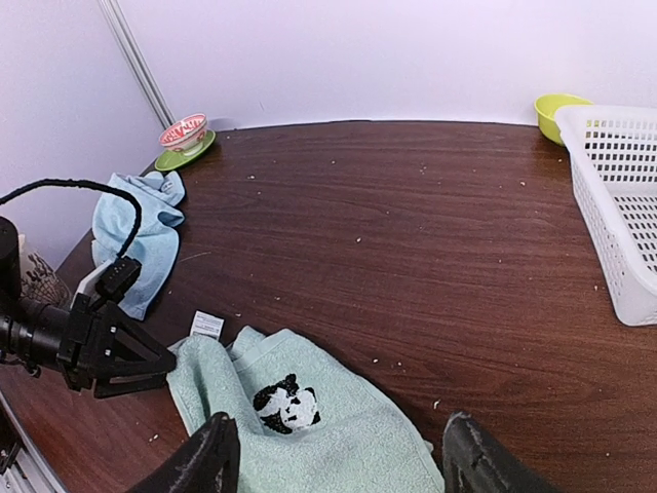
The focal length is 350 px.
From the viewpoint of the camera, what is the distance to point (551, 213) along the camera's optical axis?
35.2 cm

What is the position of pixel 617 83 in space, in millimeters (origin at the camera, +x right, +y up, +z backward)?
(447, 253, -379)

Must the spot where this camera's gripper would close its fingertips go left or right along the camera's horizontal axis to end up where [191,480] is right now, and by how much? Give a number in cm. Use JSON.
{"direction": "left", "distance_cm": 3.3}

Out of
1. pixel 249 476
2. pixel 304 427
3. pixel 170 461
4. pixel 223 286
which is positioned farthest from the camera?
pixel 223 286

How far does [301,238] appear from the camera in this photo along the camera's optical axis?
0.425m

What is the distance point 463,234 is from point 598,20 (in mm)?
401

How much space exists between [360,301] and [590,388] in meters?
0.233

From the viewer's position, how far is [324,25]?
0.517 m

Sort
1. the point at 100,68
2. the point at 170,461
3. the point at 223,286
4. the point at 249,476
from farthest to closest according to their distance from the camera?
the point at 100,68 → the point at 223,286 → the point at 249,476 → the point at 170,461

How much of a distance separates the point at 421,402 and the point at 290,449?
4.45 inches

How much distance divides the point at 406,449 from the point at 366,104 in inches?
22.23

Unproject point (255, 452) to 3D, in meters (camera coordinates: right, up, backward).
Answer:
(-0.054, -0.143, -0.207)

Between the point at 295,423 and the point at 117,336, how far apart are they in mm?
185

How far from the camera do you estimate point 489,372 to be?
257 mm

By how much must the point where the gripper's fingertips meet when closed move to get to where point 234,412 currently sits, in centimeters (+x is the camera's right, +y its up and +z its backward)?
(-7.6, -7.1, -14.0)

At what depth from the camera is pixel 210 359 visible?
28.3 centimetres

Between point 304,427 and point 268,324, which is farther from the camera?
point 268,324

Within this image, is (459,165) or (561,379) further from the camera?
(459,165)

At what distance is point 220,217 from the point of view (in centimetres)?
50.3

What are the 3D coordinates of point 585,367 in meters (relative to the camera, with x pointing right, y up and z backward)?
(0.214, -0.104, -0.230)

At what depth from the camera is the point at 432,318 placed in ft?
1.007

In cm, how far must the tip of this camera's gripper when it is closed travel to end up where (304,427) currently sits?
18.3

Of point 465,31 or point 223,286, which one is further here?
point 465,31

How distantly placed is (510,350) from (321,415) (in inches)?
6.59

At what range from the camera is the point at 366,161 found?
1.666 feet

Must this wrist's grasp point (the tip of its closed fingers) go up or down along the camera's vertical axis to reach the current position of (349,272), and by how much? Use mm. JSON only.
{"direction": "up", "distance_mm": 24}

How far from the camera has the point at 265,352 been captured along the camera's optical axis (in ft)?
0.985
